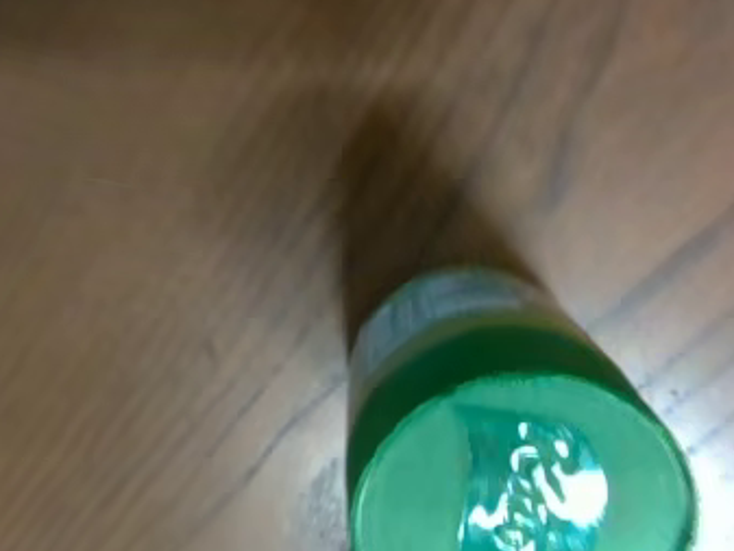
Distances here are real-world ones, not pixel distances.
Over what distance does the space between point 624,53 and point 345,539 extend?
16.4 cm

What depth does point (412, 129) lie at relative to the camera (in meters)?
0.19

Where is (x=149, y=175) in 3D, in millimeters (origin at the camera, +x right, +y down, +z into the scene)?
(-61, -28, 195)

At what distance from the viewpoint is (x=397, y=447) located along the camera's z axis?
128 millimetres

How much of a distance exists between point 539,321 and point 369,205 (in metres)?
0.07

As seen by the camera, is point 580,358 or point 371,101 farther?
point 371,101

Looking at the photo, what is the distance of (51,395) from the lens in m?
0.21

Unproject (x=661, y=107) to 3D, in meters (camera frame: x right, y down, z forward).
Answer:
(0.078, -0.045, 0.192)

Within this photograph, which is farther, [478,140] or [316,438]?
[316,438]

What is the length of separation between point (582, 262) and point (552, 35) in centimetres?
6.2

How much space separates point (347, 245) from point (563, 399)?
9.0 cm

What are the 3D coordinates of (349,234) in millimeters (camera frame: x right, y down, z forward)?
(-5, -12, 200)

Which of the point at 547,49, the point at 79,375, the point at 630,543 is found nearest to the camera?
the point at 630,543

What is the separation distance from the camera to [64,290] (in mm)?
203

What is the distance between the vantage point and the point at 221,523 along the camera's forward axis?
222mm

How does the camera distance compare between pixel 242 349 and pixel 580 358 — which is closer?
pixel 580 358

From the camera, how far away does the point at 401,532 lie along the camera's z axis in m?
0.13

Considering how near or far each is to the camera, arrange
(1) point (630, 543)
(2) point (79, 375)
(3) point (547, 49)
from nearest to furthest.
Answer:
1. (1) point (630, 543)
2. (3) point (547, 49)
3. (2) point (79, 375)

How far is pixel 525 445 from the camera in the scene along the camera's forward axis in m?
0.13

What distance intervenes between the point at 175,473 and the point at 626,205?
156 mm

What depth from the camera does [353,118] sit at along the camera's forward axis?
0.630ft

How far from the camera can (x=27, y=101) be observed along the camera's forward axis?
190 millimetres

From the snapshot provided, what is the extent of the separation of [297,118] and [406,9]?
0.04m
